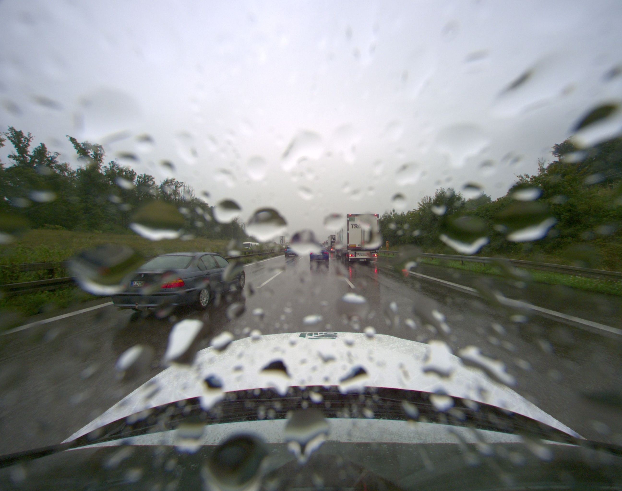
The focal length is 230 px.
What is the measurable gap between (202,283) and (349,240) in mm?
14564

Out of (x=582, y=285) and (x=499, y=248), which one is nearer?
(x=582, y=285)

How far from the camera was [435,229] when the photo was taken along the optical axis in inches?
1014

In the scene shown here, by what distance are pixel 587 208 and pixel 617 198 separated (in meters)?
1.00

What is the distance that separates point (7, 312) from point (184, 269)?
399 centimetres

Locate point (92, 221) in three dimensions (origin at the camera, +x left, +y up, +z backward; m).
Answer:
(48.16, 4.85, -50.18)

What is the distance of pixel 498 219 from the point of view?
1595cm

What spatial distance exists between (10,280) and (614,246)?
67.5 ft

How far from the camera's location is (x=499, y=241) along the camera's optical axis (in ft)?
52.4

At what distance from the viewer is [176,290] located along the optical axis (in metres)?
4.70

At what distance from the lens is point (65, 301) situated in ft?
20.3

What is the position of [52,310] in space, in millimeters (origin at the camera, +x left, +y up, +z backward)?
(6735, -1680, -5956)

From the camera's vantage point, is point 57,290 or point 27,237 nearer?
point 57,290

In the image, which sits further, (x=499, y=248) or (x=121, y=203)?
(x=121, y=203)

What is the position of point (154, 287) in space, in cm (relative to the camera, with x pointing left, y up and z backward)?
(321, -86, -464)

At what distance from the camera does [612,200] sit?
11192 mm

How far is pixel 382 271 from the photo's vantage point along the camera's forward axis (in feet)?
60.9

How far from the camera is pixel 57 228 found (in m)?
36.9

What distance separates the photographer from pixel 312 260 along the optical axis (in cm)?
2040

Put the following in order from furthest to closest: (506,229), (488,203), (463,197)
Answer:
(463,197), (488,203), (506,229)

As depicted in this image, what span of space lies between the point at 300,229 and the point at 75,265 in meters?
47.1

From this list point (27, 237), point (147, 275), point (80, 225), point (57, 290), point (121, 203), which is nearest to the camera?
point (147, 275)

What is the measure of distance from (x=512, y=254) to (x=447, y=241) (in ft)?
26.4
